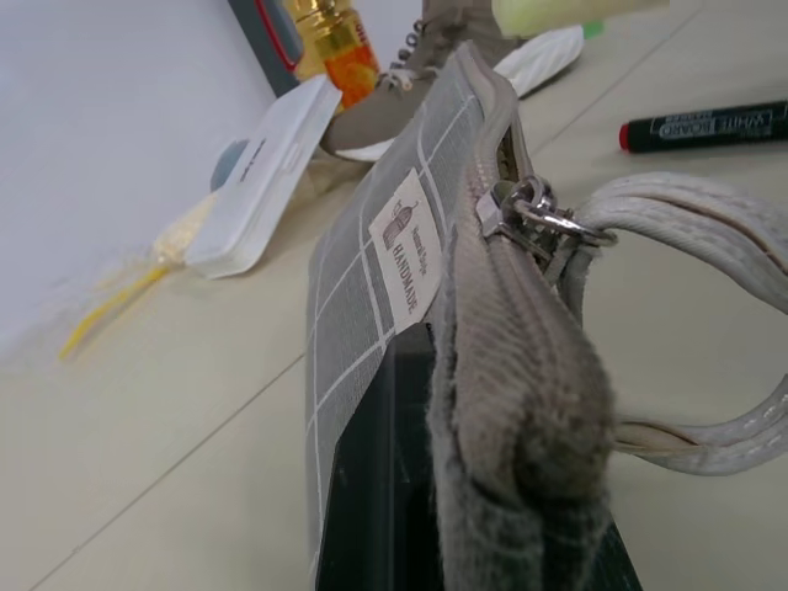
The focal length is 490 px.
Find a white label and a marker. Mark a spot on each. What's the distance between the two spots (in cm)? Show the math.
White label: pixel (403, 230), depth ≈ 13.5 cm
Marker: pixel (747, 123), depth ≈ 23.2 cm
Gap across the image ≈ 18.1 cm
Depth gap = 23.2 - 13.5 = 9.7 cm
Straight-line distance = √(gap across the image² + depth gap²) = √(18.1² + 9.7²) = 20.5 cm
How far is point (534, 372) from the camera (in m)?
0.062
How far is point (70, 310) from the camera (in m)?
0.484
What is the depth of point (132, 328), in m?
0.385
